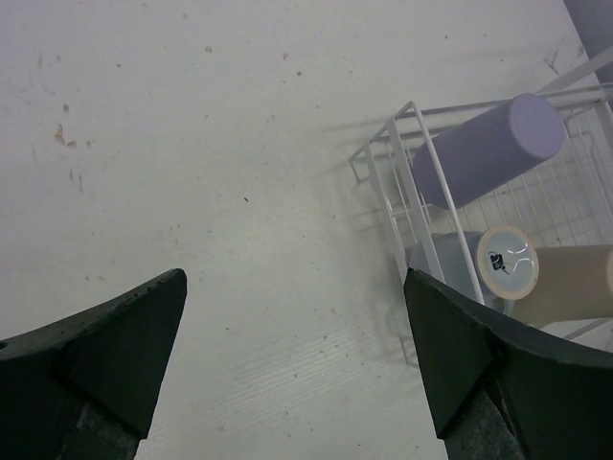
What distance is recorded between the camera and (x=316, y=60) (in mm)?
465

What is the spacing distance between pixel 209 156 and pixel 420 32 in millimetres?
358

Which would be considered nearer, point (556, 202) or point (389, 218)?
point (389, 218)

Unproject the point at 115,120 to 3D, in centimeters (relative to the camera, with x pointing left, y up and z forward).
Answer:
(20.1, 11.5, 37.7)

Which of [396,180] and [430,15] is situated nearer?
[396,180]

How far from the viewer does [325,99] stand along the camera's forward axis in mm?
458

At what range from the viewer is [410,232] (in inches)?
18.04

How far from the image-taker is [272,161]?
1.382 feet

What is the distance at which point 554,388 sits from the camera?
0.209ft

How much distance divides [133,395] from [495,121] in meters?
0.332

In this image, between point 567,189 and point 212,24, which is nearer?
point 212,24

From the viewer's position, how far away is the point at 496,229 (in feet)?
1.065

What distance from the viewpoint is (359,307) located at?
42.1cm

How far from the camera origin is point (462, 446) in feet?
0.329

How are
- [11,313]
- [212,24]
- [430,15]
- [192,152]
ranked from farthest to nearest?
[430,15], [212,24], [192,152], [11,313]

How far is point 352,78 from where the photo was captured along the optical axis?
0.476m

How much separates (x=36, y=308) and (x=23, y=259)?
0.149ft

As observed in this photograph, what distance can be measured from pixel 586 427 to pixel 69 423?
0.329 ft

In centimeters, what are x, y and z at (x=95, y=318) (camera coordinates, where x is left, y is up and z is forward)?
(5.7, -2.2, 9.6)

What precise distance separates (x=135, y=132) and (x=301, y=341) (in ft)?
0.906

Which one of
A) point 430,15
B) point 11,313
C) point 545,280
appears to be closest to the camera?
point 11,313

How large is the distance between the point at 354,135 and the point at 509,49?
1.073 ft

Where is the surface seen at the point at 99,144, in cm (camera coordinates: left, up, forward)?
(21.2, 8.8, 36.8)
